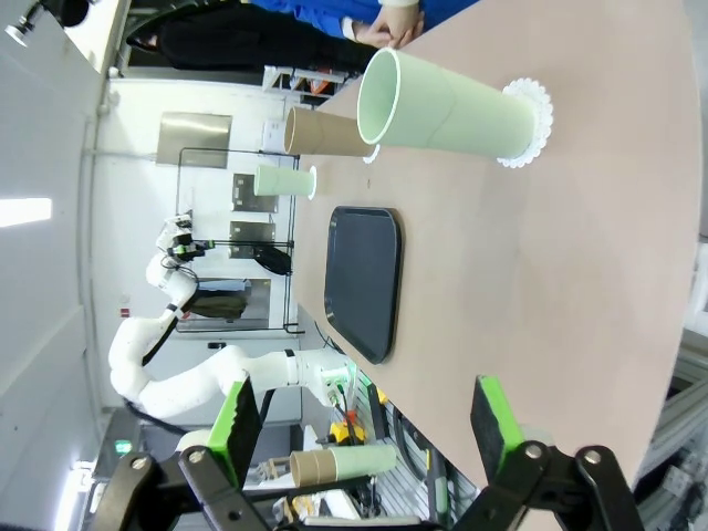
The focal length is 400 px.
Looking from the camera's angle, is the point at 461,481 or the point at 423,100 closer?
the point at 423,100

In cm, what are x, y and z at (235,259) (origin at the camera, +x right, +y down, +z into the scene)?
(-133.2, -19.0, 431.4)

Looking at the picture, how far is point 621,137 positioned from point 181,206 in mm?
4377

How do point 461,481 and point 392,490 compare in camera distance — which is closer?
point 461,481

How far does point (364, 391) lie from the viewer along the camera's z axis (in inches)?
42.84

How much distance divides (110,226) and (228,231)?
4.449ft

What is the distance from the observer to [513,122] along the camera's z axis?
340 millimetres

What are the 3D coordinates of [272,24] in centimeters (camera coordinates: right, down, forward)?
(-48.5, -147.3, 200.0)

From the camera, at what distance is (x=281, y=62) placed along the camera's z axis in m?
2.256

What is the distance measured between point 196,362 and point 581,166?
14.991 ft

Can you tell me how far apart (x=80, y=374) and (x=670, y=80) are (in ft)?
15.215

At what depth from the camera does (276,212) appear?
4.415m

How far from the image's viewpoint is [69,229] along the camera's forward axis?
3.176m

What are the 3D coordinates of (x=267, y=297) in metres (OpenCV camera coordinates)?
(-1.005, 0.232, 4.499)

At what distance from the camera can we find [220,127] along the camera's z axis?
4069 millimetres

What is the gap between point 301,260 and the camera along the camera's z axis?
1.199 m

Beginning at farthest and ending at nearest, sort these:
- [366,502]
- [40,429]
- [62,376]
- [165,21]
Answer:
1. [62,376]
2. [40,429]
3. [165,21]
4. [366,502]

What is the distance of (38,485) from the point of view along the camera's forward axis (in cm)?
203.3

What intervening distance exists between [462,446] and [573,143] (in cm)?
36.4

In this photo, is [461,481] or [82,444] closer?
[461,481]

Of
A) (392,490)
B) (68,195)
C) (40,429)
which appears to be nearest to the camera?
(392,490)

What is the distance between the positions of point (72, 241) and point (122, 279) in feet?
2.514

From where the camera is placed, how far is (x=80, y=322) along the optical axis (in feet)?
11.261
